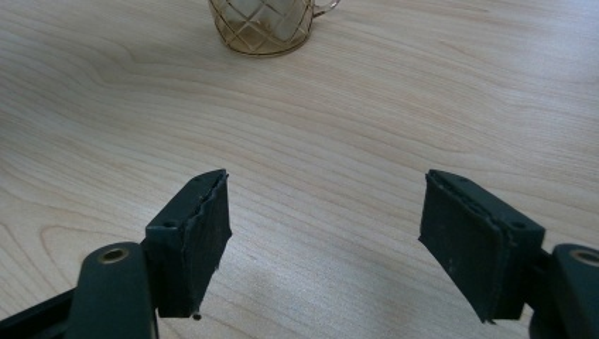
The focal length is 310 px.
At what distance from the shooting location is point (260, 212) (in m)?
0.145

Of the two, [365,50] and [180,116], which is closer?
[180,116]

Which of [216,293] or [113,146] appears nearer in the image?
[216,293]

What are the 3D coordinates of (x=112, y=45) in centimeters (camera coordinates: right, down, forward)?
(-14.1, -9.3, 23.0)

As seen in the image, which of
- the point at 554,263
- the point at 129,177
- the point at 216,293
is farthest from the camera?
the point at 129,177

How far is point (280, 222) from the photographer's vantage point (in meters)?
0.141

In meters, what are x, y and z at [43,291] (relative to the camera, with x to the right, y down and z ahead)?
(-0.106, 0.051, 0.126)

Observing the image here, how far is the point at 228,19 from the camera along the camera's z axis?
19.5 centimetres

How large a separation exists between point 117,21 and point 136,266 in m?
0.263

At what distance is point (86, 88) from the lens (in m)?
0.202

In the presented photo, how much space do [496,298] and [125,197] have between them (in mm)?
156

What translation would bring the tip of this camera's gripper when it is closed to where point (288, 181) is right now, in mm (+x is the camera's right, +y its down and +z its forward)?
(-14, 0, 42)

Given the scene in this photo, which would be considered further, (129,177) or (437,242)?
(129,177)

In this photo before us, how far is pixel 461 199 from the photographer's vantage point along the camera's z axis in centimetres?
8.0

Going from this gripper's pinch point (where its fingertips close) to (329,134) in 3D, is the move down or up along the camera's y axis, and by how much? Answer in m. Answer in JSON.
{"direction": "up", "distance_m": 0.026}

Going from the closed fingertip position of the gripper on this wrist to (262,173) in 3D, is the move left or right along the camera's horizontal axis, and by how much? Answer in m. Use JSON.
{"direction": "left", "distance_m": 0.028}

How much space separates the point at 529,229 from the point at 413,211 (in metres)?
0.078

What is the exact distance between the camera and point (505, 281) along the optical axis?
0.222 feet

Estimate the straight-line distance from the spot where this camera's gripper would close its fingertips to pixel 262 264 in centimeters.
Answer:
4.5

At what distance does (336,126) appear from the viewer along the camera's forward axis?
6.87 inches

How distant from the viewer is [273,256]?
5.20 inches

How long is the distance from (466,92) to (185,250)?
0.188 meters

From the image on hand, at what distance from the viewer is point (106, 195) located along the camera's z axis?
15.3cm

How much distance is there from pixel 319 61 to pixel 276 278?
0.147 m

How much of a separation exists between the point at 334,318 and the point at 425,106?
0.130 m

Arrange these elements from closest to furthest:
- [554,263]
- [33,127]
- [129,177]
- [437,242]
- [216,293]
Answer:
[554,263] → [437,242] → [216,293] → [129,177] → [33,127]

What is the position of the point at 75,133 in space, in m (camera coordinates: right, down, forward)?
(-0.131, -0.021, 0.178)
